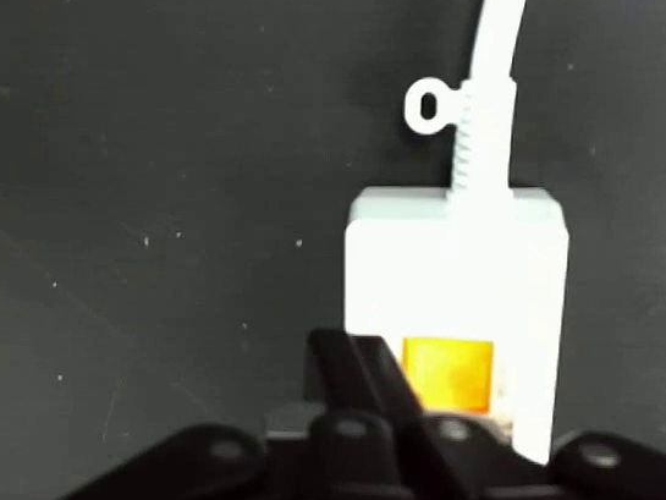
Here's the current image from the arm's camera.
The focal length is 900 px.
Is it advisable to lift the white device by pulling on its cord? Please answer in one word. No
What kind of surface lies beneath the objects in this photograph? A dark, lightly speckled flat surface
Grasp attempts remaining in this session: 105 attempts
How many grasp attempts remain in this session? 105 attempts
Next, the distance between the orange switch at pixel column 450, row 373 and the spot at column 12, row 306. 13.9cm.
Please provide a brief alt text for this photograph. A black gripper is positioned over a white corded device with an orange switch.
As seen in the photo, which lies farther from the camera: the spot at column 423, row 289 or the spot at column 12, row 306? The spot at column 12, row 306.
